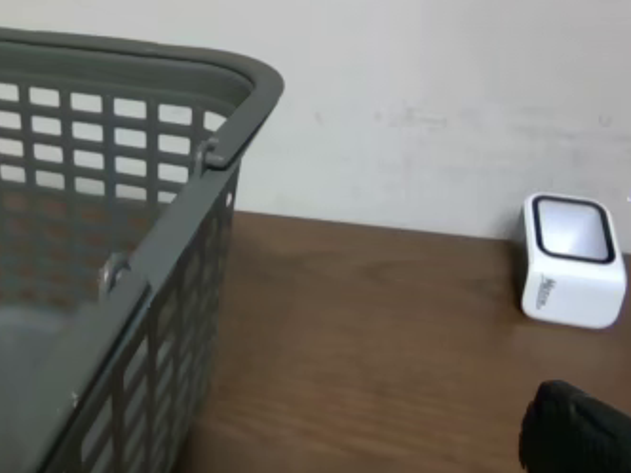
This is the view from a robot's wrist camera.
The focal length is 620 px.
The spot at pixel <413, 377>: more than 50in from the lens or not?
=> No
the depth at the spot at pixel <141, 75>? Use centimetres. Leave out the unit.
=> 40.8
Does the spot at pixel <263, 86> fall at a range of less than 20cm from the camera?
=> No
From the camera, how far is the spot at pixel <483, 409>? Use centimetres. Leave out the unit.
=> 55.8
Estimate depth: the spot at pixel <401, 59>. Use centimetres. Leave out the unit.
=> 68.6
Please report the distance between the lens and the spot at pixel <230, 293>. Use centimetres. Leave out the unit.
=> 65.5
